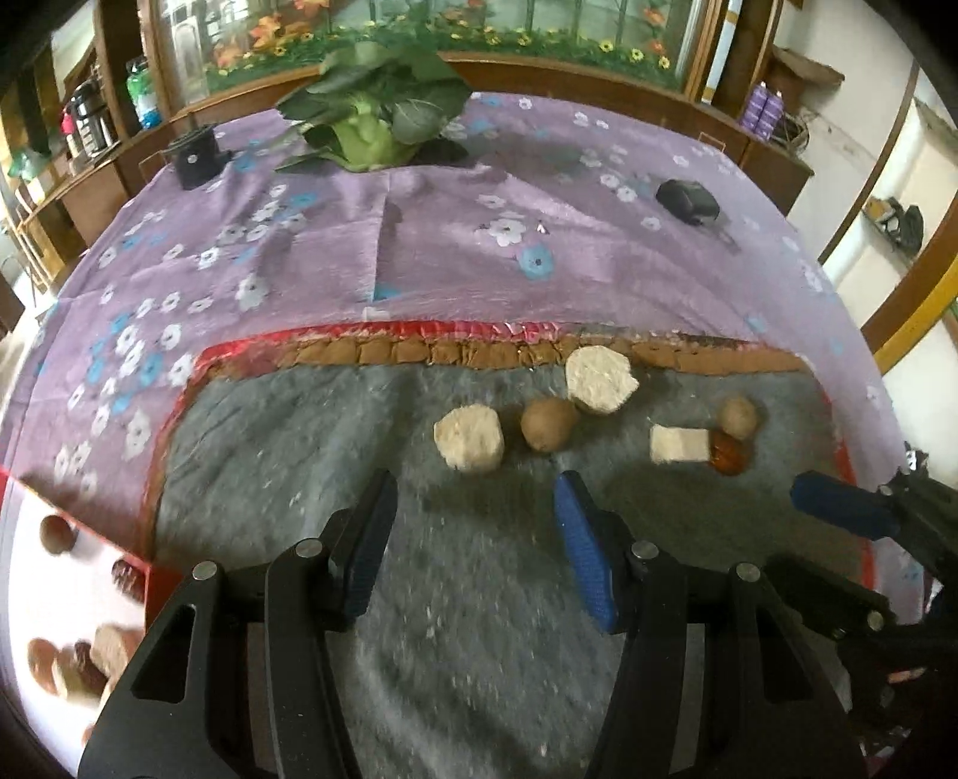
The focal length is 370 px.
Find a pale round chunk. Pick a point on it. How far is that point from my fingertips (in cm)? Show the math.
Where the fingertips would meet: at (474, 487), depth ~ 13.1 cm
Pale round chunk: at (469, 439), depth ~ 13.0 cm
Ahead = object depth - fingertip depth = 13.0 - 13.1 = -0.1 cm
Right of the fingertips ~ -0.2 cm
Down from the fingertips ~ -1.8 cm
Distance = sqrt(ahead**2 + right**2 + down**2) = sqrt((-0.1)**2 + (-0.2)**2 + (-1.8)**2) = 1.8 cm
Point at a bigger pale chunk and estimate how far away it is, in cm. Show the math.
Location: (600, 379)
Edge pixels: (565, 362), (631, 395)
Size in the image = sqrt((631 - 565)**2 + (395 - 362)**2) = 74 px
True size ~ 3.0 cm
Depth = focal length * true size / size in the image = 370 * 3.0 / 74 = 15.0 cm
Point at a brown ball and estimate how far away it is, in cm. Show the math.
Location: (548, 424)
Edge pixels: (533, 450), (559, 398)
Size in the image = sqrt((559 - 533)**2 + (450 - 398)**2) = 58 px
True size ~ 2.2 cm
Depth = focal length * true size / size in the image = 370 * 2.2 / 58 = 14.0 cm
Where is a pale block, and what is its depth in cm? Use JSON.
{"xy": [680, 445], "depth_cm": 12.9}
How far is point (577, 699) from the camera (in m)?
0.096
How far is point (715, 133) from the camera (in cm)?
84.5
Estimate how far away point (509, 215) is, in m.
0.223
